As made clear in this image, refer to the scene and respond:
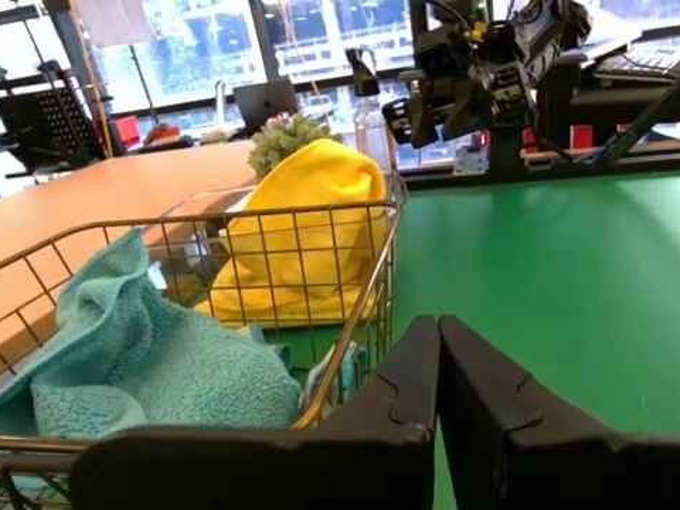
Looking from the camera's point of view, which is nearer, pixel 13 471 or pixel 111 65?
pixel 13 471

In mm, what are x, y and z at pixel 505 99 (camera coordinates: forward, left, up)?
(511, -189, 178)

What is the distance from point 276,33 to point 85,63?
57.73 inches

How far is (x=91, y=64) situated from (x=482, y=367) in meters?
4.252

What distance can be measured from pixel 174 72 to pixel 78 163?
1.557 meters

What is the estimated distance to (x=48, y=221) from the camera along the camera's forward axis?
3.074 feet

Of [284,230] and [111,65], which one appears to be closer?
[284,230]

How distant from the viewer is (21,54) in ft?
12.210

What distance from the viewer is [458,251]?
512 millimetres

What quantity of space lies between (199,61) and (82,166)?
156.7cm

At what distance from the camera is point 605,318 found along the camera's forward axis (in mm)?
354

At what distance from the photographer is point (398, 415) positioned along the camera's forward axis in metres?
0.061

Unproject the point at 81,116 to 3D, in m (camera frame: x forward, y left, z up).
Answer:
(2.288, 1.224, 0.656)

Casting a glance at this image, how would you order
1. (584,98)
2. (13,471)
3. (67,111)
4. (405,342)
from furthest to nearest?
(67,111), (584,98), (13,471), (405,342)

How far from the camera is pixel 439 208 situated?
25.37 inches

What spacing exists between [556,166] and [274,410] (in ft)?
1.954

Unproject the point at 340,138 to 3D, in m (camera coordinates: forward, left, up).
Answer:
(0.683, -0.002, 0.172)

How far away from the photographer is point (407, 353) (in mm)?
82

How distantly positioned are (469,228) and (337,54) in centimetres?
310.9

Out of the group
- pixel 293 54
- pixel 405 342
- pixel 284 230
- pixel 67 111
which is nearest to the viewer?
pixel 405 342

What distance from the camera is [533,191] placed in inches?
25.24

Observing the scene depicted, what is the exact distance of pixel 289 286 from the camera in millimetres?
382

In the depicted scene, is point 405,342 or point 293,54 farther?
point 293,54
